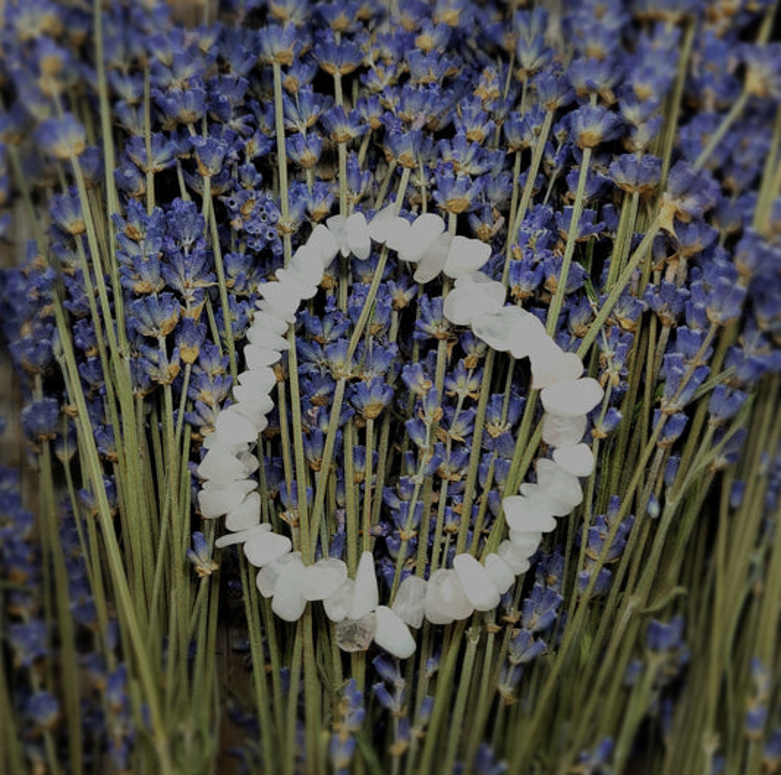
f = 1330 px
(1) what is distance between the white gemstone bracelet at (457, 311) and the spot at pixel (654, 391)
A: 2 cm
B: 1 cm
C: 4 cm
D: 7 cm
Solution: C
(2) If I drew a straight line from the milky white bead at (572, 397) to the spot at pixel (31, 179), how long would it be?
A: 16 cm
B: 9 cm
Solution: B
(3) What's the camera's distance to the spot at pixel (31, 179)?
A: 7 cm
B: 22 cm
C: 12 cm
D: 39 cm
Solution: B
(4) How far is the white gemstone bracelet at (457, 311) from me, looking through this camera?
A: 22 cm
B: 11 cm
Solution: A
(5) Can you tell how far the milky white bead at (572, 397) is from the camera?
A: 21 cm
B: 2 cm
C: 5 cm
D: 10 cm
Solution: A
(6) How far does the spot at pixel (654, 391) lie from the point of view of this shot?
A: 12 cm
B: 22 cm
Solution: B
(7) What's the distance to the spot at pixel (32, 274) from the camera position?
A: 215 cm
B: 47 cm
C: 22 cm
D: 100 cm
Solution: C
(8) Is the spot at pixel (449, 54) more distant from the camera than 10 cm?
A: No
B: Yes
Solution: B
